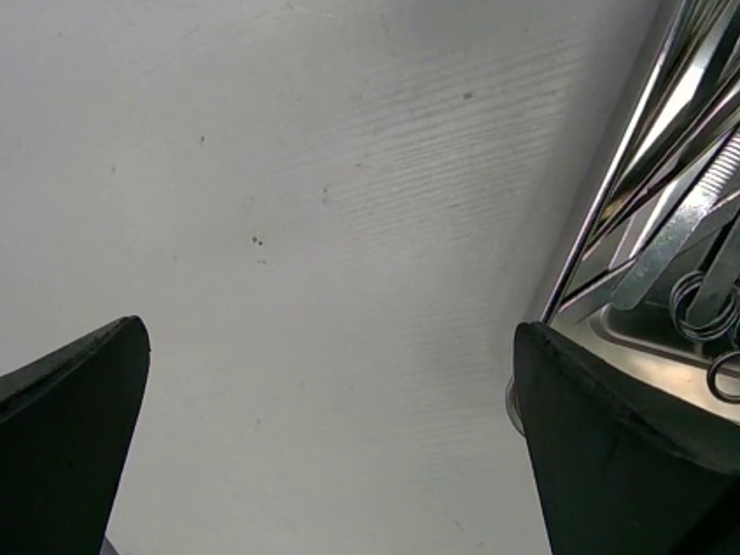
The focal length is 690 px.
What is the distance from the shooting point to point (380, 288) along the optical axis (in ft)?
1.022

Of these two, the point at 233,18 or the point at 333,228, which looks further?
the point at 333,228

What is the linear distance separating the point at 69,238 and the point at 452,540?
0.260 meters

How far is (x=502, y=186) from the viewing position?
0.278m

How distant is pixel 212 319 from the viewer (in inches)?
13.16

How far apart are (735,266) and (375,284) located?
14.7cm

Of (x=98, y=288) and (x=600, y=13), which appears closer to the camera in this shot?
(x=600, y=13)

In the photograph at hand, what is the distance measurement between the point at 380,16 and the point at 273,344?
163 mm

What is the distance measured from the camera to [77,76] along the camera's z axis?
10.97 inches

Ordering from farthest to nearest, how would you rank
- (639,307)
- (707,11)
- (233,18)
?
(639,307) > (233,18) > (707,11)

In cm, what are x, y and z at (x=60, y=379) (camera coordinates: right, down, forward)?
(-4.8, 1.6, 10.6)

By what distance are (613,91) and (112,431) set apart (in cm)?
21.0

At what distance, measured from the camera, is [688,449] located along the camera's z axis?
0.261ft

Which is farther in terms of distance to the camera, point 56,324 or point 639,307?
point 56,324

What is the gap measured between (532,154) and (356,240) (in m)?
0.083

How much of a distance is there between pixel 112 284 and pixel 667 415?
0.957 ft

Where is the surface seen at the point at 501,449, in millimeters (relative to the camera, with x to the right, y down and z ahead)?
(66, 86, 350)

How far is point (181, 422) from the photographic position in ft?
1.227

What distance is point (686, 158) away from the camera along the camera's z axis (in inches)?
10.11

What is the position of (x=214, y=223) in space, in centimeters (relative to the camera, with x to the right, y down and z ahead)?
(-7.0, -2.4, 30.6)

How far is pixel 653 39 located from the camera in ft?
0.789

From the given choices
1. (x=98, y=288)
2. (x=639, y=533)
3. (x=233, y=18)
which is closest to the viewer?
(x=639, y=533)

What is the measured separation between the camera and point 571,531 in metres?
0.113
